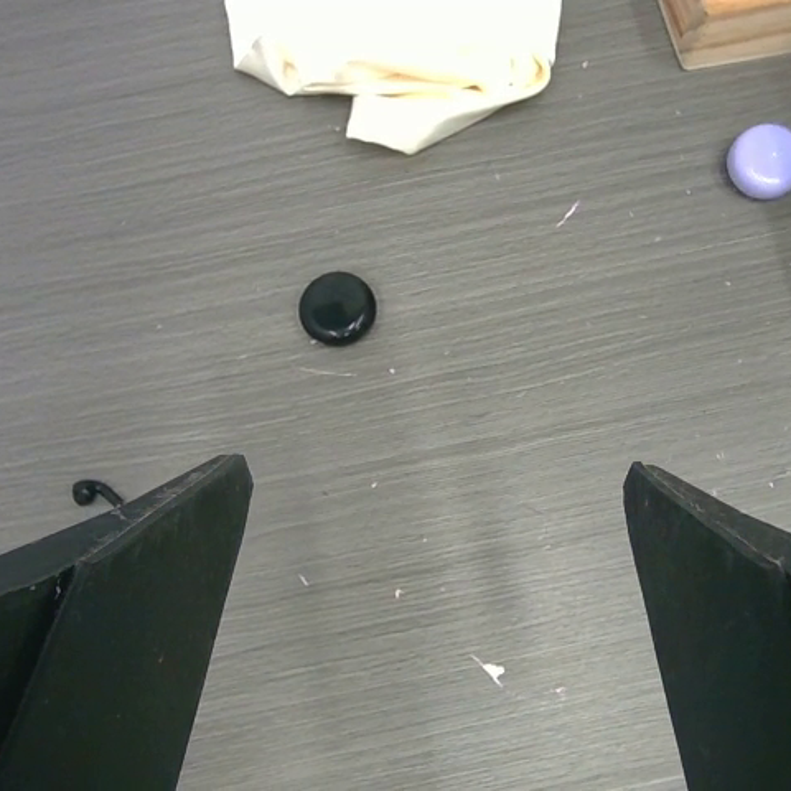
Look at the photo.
- gripper advance needed to reach the small black cap seen at (338, 304): 219 mm
- sideways move to the small black cap seen at (338, 304): left: 64 mm
